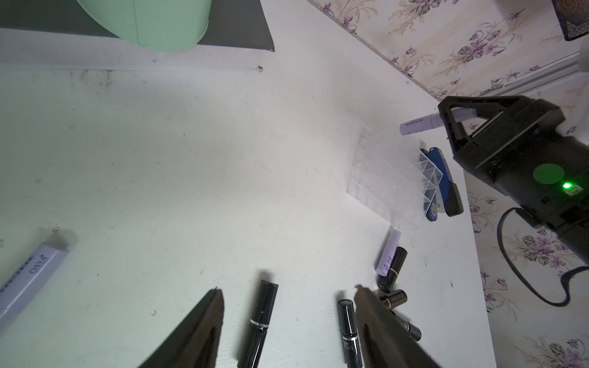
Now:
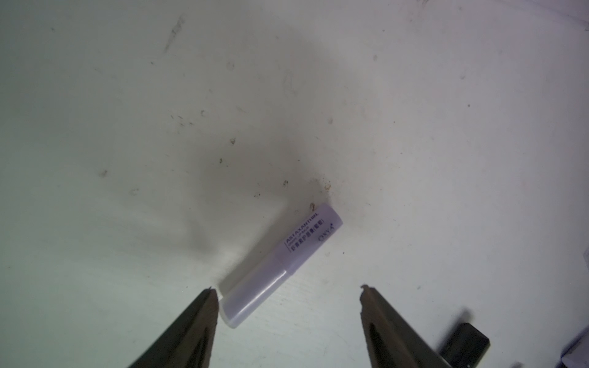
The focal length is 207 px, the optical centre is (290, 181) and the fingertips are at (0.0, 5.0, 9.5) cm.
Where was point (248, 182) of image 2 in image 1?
out of view
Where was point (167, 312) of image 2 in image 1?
out of view
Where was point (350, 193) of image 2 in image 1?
[86, 225]
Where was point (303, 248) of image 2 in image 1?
[15, 286]
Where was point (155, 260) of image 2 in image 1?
out of view
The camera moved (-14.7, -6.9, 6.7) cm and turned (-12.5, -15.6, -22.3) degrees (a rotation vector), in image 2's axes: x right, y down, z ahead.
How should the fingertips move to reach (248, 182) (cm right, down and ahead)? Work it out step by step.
Match in image 1: out of view, so can't triangulate
Depth by eye ≈ 11.6 cm
Right of the camera = (x − centre x) × depth ÷ focal length = (248 − 290) × 11.6 ÷ 207 = -2.4 cm
Down from the camera = (y − centre y) × depth ÷ focal length = (182 − 181) × 11.6 ÷ 207 = 0.1 cm
Offset = (right, down, depth) − fingertips = (-2.4, 0.1, 11.6) − (0.0, 5.0, 9.5) = (-2.4, -4.9, 2.1) cm
Between the fingers? no
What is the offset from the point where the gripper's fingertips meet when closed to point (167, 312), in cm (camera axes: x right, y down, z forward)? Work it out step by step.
Match in image 1: out of view, so can't triangulate
Depth by eye ≈ 11.4 cm
Right of the camera ≈ -6.8 cm
Down from the camera ≈ 6.8 cm
Offset = (right, down, depth) − fingertips = (-6.8, 6.8, 11.4) − (0.0, 5.0, 9.5) = (-6.8, 1.8, 1.9) cm
Between the fingers? no
